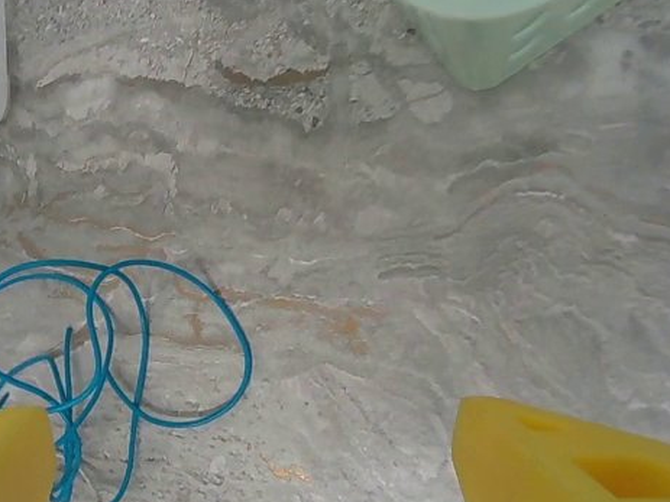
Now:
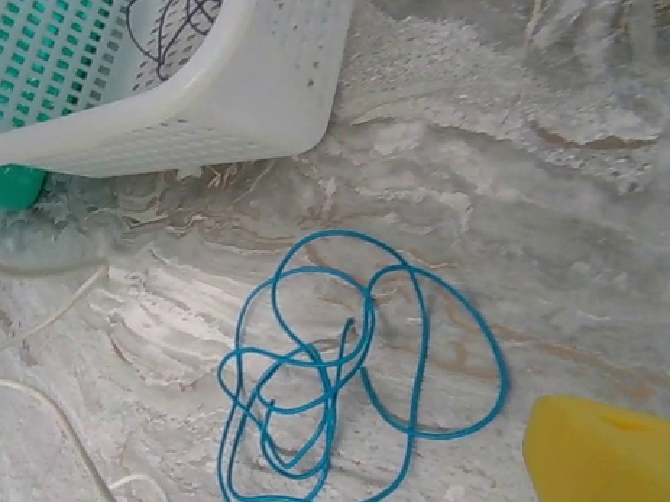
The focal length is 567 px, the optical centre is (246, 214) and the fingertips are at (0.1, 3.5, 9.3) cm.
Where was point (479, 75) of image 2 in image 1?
[156, 13]
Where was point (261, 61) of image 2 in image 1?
out of view
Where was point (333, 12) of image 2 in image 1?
out of view
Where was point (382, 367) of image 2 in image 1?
[127, 357]
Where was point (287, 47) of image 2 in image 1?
out of view
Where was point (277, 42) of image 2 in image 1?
out of view
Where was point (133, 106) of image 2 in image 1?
out of view
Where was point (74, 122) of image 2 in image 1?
out of view
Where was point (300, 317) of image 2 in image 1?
[34, 322]
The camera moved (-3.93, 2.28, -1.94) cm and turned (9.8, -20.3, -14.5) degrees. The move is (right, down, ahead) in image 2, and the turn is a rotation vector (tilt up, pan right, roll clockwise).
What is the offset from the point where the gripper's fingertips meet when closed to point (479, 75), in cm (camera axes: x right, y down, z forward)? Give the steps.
In image 1: (156, 13)
Lens distortion: small
Without the rotation = (156, 13) rotated by (-9.8, 20.3, 14.5) degrees = (397, 124)
Disparity in x = 397 - 479 = -82 px
Pixels from centre = 397 - 246 = 151 px
Depth = (focal length × move right - pixels from centre × move ahead) / disparity = (567 × (-3.93) - 151 × (-1.94)) / (-82) = (-2228.31 - (-292.94)) / (-82) = -1935.37 / (-82) = 23.6 cm
Right of the camera = (x - centre x) × depth / focal length = (479 - 246) × 23.6 / 567 = 9.7 cm
Down from the camera = (y - centre y) × depth / focal length = (75 - 214) × 23.6 / 567 = -5.8 cm
From the fingertips = (right, down, depth) - fingertips = (9.7, -5.8, 23.6) - (0.1, 3.5, 9.3) = (9.6, -9.3, 14.3) cm
Between the fingers? no
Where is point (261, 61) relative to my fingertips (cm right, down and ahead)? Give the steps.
In image 1: out of view, so can't triangulate
Depth by eye ≈ 20.3 cm
Right of the camera = (x - centre x) × depth / focal length = (261 - 246) × 20.3 / 567 = 0.5 cm
Down from the camera = (y - centre y) × depth / focal length = (61 - 214) × 20.3 / 567 = -5.5 cm
From the fingertips = (right, down, depth) - fingertips = (0.5, -5.5, 20.3) - (0.1, 3.5, 9.3) = (0.4, -9.0, 11.0) cm
Between the fingers? no
